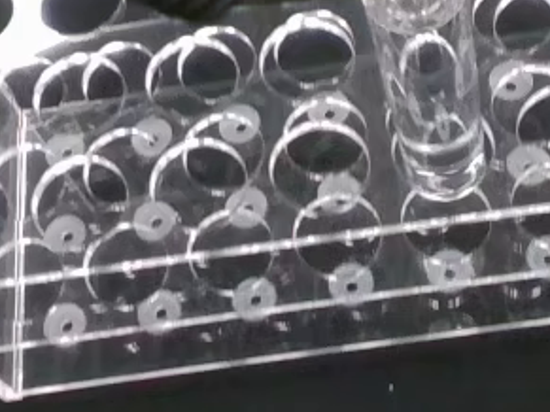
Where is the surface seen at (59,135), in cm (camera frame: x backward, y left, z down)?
(-28.9, 5.4, -1.8)

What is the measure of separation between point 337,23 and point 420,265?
64mm

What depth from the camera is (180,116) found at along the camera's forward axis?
28.8cm

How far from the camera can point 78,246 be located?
0.282m

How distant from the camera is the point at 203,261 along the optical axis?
280 mm

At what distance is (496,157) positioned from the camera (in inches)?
10.53

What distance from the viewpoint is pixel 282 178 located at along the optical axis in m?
0.276

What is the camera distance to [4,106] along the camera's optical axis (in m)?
0.284

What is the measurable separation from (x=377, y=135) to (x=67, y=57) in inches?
3.06

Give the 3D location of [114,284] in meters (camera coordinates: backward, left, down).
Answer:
(-0.283, 0.039, 0.019)

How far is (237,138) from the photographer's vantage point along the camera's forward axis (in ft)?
0.927

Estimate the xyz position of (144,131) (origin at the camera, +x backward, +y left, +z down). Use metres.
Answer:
(-0.287, 0.033, -0.019)

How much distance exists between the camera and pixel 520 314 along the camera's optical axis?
275 mm

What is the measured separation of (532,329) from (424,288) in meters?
0.028

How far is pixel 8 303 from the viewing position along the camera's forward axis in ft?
0.905

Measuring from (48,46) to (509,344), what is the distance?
0.129 metres

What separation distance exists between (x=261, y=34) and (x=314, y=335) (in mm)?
75

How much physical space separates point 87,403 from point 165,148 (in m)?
0.065
